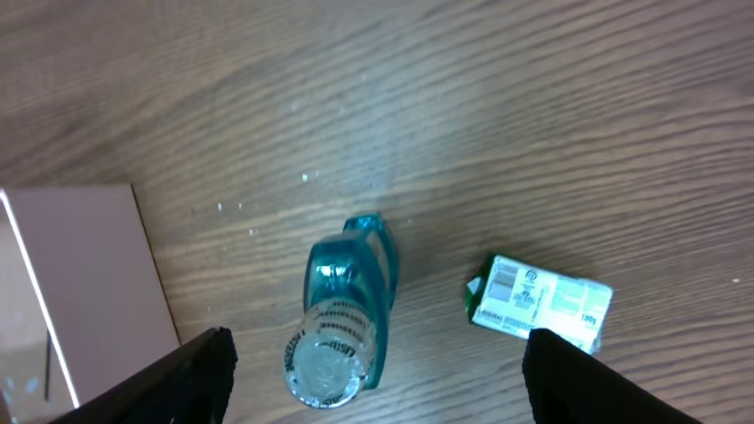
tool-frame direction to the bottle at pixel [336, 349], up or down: down
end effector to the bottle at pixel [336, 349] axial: 2.8cm
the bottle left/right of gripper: left
